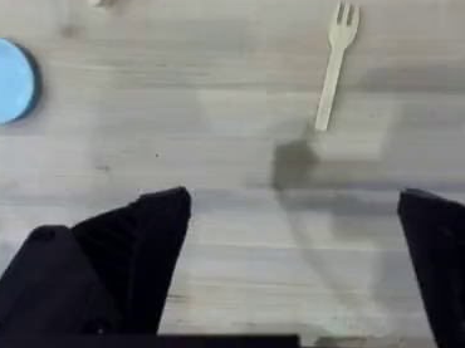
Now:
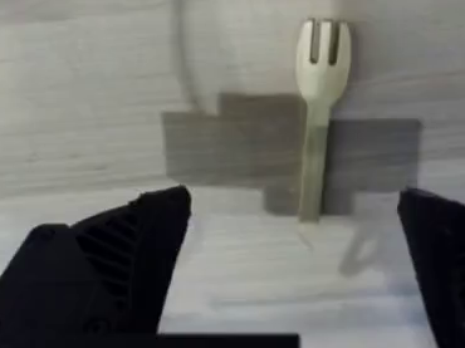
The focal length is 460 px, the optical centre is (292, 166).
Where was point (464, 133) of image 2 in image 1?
[418, 77]
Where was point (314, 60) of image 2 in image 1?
[339, 22]
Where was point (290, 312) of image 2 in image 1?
[299, 198]
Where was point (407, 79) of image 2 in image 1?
[388, 41]
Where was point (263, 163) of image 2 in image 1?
[300, 83]
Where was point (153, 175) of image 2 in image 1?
[234, 83]
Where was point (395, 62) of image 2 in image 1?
[382, 30]
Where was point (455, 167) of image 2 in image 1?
[412, 98]
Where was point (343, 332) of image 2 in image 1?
[333, 220]
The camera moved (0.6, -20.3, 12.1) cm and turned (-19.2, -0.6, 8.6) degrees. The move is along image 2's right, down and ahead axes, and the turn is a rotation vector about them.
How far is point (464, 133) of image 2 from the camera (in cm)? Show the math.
Match in image 1: (418, 77)
Lens distortion: small
Without the rotation = (418, 77) rotated by (19.2, 0.6, -8.6) degrees = (412, -124)
Shift in y = -124 - 133 = -257 px
Pixels from centre = -124 - 166 = -290 px
Depth = (focal length * move down - pixels from centre * move ahead) / shift = (460 * (-20.3) - (-290) * 12.1) / (-257) = (-9338 - (-3509)) / (-257) = -5829 / (-257) = 22.7 cm
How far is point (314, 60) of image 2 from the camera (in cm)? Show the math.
Match in image 1: (339, 22)
Lens distortion: small
Without the rotation = (339, 22) rotated by (19.2, 0.6, -8.6) degrees = (314, -183)
Shift in y = -183 - 60 = -243 px
Pixels from centre = -183 - 166 = -349 px
Depth = (focal length * move down - pixels from centre * move ahead) / shift = (460 * (-20.3) - (-349) * 12.1) / (-243) = (-9338 - (-4222.9)) / (-243) = -5115.1 / (-243) = 21.0 cm
